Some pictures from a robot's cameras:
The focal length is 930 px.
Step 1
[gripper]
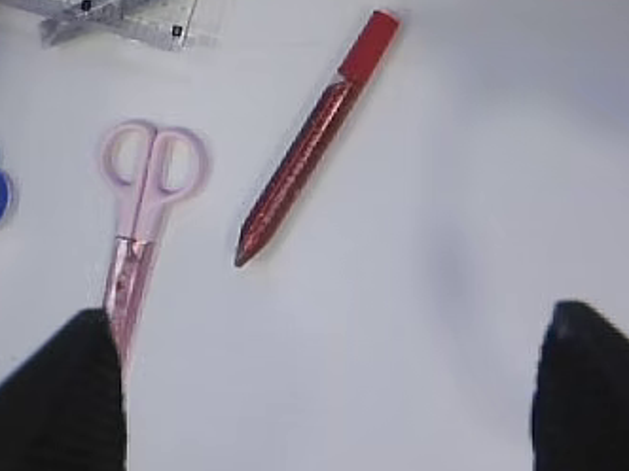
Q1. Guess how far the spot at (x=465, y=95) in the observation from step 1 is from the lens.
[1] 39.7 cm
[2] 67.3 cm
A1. 1

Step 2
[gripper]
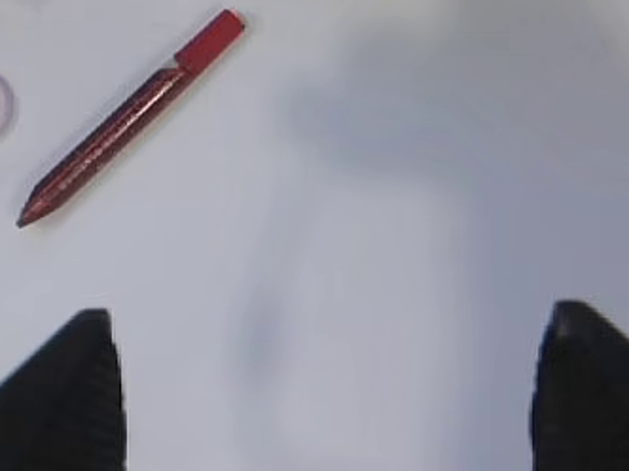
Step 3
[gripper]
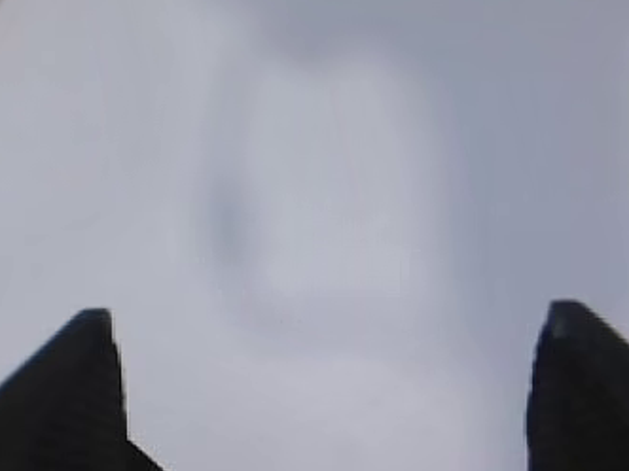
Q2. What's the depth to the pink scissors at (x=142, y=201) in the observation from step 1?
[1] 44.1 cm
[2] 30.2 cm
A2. 1

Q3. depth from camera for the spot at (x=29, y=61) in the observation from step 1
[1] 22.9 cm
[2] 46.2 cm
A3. 2

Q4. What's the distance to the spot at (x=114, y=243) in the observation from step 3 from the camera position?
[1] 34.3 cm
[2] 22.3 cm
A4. 1

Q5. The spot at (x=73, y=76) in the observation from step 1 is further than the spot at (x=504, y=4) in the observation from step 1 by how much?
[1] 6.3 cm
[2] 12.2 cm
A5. 1

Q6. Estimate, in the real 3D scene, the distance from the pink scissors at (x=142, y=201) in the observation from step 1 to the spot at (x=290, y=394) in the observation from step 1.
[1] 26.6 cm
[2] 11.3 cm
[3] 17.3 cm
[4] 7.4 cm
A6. 2

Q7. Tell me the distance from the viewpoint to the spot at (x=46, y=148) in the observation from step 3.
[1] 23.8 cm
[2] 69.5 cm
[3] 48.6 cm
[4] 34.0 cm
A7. 4

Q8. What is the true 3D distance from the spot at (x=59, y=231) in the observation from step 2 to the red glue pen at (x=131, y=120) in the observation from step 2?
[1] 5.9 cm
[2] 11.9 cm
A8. 1

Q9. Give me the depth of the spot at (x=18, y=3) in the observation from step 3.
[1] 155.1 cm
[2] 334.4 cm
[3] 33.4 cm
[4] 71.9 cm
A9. 3

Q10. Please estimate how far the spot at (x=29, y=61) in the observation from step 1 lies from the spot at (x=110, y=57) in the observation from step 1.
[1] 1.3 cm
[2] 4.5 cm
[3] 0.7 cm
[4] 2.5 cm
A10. 2

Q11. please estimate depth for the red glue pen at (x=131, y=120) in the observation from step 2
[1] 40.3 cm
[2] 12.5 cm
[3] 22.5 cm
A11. 1

